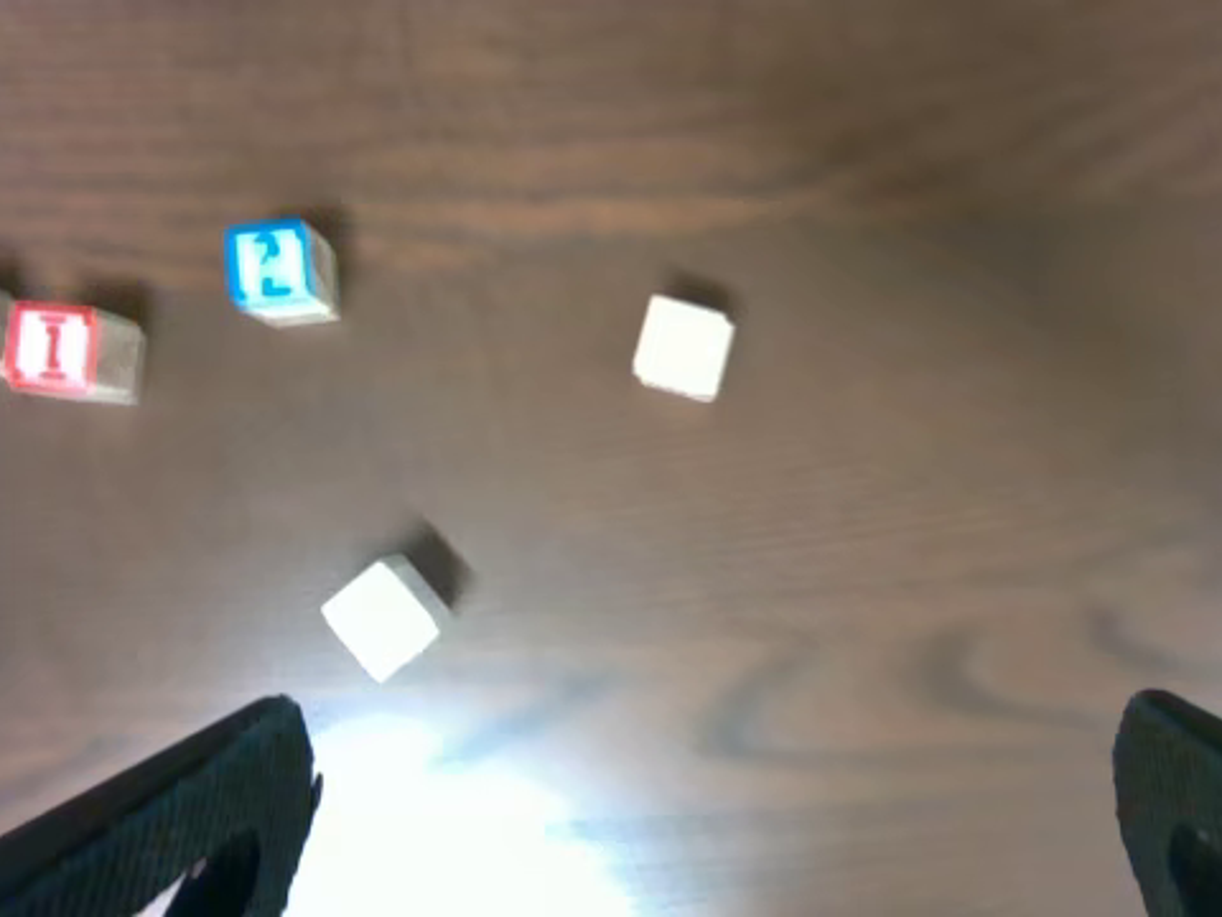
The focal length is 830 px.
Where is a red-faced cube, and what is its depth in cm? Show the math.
Pixel: (72, 342)
Opposite edges: (69, 399), (79, 307)
Span in the image = √((79 − 69)² + (399 − 307)²) = 93 px
Real span ≈ 3.4 cm
Distance = focal length × real span ÷ span in the image = 830 × 3.4 ÷ 93 = 30.3 cm
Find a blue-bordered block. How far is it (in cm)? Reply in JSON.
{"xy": [281, 255], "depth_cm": 31.0}
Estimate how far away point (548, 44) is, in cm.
35.6
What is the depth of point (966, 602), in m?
0.356
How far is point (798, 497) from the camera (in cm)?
35.3
